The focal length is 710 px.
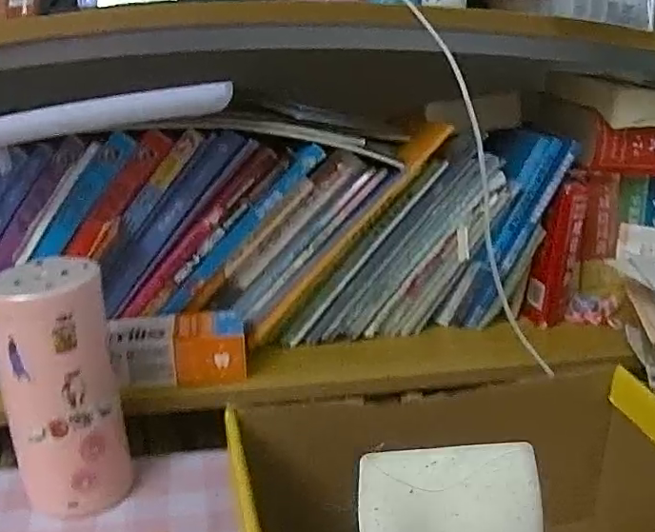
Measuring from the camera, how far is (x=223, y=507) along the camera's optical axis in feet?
1.542

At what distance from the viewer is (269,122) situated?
1.874 feet

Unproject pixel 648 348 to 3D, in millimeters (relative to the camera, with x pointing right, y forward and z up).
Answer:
(265, 545, -64)

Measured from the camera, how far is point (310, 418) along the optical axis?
14.73 inches

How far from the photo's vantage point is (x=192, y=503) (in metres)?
0.474

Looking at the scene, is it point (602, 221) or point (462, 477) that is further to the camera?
point (602, 221)

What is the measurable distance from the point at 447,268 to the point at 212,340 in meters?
0.218

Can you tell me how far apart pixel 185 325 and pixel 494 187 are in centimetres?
28.8

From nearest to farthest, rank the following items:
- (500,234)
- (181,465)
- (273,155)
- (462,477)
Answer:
(462,477) < (181,465) < (273,155) < (500,234)

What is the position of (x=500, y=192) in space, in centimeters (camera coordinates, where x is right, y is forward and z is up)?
(15.1, 62.0, 6.7)

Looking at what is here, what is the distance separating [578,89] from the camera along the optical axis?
652 millimetres

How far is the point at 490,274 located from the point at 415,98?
0.183 metres

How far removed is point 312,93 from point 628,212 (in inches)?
12.93

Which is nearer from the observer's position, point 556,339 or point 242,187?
point 242,187

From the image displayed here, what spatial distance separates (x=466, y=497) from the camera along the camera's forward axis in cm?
13.4

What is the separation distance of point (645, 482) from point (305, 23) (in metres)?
0.379

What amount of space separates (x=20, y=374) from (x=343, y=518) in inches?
8.81

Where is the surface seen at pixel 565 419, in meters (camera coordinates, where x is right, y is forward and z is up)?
(0.144, 0.408, -0.092)

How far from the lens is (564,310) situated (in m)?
0.666

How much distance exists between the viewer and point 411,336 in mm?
638

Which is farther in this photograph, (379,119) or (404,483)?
(379,119)

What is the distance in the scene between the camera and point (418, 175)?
600 mm

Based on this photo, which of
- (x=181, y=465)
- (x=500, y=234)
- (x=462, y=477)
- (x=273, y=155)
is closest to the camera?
(x=462, y=477)
